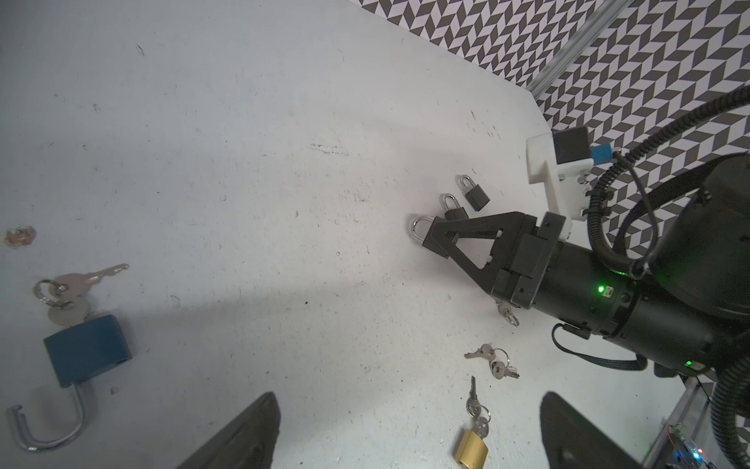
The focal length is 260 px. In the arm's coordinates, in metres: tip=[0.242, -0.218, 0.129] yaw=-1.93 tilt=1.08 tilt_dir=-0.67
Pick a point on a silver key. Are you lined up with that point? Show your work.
Silver key: at (485, 352)
Where the gripper would land, going straight down: (321, 417)
Error right in the image ≈ 0.160 m
Error up in the image ≈ 0.056 m
Image right, in the arm's axes = (cos(yaw), sin(yaw)) = (cos(-1.93), sin(-1.93)) = (-0.352, -0.936)
Image up, in the arm's axes = (-sin(yaw), cos(yaw)) = (0.936, -0.352)
Move = error right · image right + error up · image up = 0.160 · (-0.352, -0.936) + 0.056 · (0.936, -0.352) = (-0.004, -0.169) m
Goal = tip + move = (0.242, -0.218) + (-0.004, -0.169) = (0.238, -0.387) m
Distance to move = √((-0.004)² + (-0.169)²) = 0.169 m
Lined up (within 0.02 m)? 0.169 ≥ 0.02, so no
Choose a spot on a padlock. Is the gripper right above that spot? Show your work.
Padlock: at (477, 199)
Where the gripper would land, going straight down: (321, 417)
Error right in the image ≈ 0.175 m
Error up in the image ≈ 0.245 m
Image right, in the arm's axes = (cos(yaw), sin(yaw)) = (cos(-1.93), sin(-1.93)) = (-0.352, -0.936)
Image up, in the arm's axes = (-sin(yaw), cos(yaw)) = (0.936, -0.352)
Move = error right · image right + error up · image up = 0.175 · (-0.352, -0.936) + 0.245 · (0.936, -0.352) = (0.168, -0.250) m
Goal = tip + move = (0.242, -0.218) + (0.168, -0.250) = (0.410, -0.468) m
Distance to move = √(0.168² + (-0.250)²) = 0.301 m
Lined up (within 0.02 m)? 0.301 ≥ 0.02, so no
